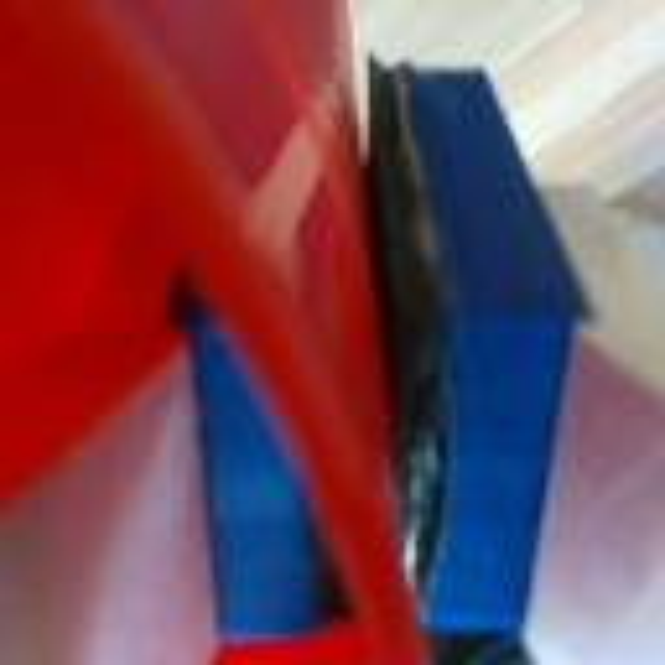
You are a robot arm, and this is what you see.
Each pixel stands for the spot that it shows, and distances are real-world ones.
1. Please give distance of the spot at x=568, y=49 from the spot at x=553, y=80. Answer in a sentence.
The vector from the spot at x=568, y=49 to the spot at x=553, y=80 has a length of 1.9 cm.
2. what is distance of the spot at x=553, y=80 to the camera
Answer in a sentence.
The camera is separated from the spot at x=553, y=80 by 46.0 cm.
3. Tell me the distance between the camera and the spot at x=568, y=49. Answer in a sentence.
The spot at x=568, y=49 has a depth from the camera of 44.7 cm.
